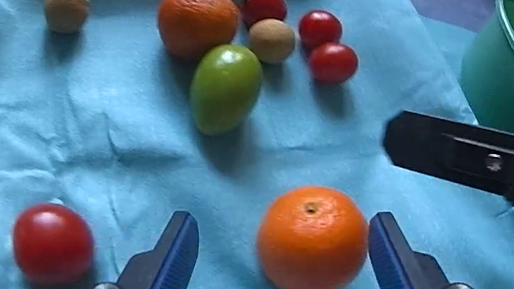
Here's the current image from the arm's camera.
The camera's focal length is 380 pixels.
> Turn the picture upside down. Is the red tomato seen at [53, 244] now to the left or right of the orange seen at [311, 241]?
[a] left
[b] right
b
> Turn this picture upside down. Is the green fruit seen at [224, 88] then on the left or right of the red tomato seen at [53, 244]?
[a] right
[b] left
b
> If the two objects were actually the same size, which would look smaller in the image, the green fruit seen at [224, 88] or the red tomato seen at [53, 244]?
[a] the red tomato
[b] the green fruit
b
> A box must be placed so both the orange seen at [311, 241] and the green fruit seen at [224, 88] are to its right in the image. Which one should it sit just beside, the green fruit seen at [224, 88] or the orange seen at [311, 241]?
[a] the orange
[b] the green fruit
b
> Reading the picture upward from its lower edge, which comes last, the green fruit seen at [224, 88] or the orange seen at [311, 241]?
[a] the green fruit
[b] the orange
a
